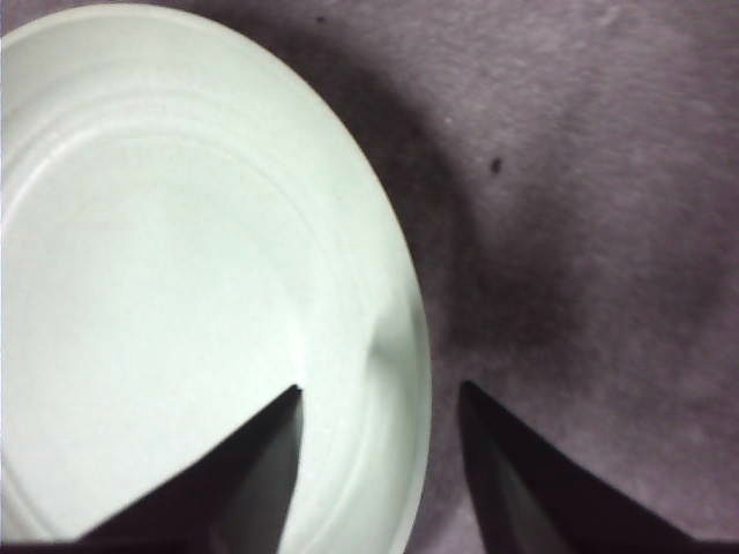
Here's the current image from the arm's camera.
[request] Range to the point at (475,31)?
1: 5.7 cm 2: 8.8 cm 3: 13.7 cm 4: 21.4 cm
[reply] 3
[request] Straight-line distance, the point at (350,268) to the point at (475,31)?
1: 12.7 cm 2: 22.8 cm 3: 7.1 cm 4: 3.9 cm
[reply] 3
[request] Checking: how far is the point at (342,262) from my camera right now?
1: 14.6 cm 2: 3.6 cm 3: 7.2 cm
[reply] 1
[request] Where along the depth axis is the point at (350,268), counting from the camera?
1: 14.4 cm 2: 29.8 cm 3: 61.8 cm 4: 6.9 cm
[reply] 1
